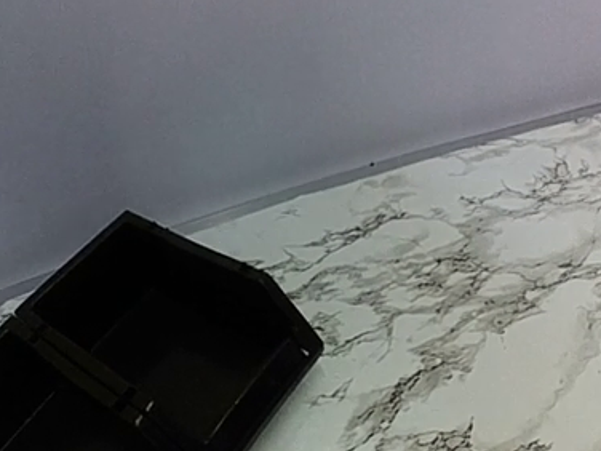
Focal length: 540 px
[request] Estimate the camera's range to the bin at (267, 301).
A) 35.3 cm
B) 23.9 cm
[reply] A) 35.3 cm
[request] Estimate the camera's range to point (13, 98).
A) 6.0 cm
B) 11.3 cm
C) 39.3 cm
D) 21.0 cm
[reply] C) 39.3 cm
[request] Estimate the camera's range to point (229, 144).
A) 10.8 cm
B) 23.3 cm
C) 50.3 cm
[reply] C) 50.3 cm
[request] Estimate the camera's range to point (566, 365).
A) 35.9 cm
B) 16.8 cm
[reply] A) 35.9 cm
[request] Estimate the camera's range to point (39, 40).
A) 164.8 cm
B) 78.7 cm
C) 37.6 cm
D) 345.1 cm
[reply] C) 37.6 cm
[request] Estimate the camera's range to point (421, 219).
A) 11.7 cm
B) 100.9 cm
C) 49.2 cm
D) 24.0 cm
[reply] C) 49.2 cm
